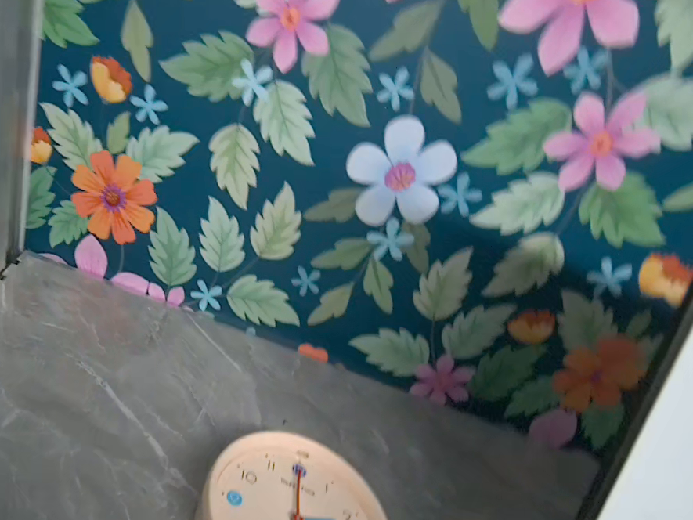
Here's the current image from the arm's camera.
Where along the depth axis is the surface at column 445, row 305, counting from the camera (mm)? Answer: 533 mm
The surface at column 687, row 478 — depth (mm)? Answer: 243 mm
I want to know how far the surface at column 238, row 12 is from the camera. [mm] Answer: 427 mm
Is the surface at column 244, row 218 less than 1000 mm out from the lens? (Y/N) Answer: Y
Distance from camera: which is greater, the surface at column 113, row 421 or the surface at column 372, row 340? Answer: The surface at column 372, row 340
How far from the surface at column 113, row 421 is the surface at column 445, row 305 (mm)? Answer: 320 mm
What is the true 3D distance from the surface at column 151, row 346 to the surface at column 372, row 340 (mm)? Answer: 221 mm
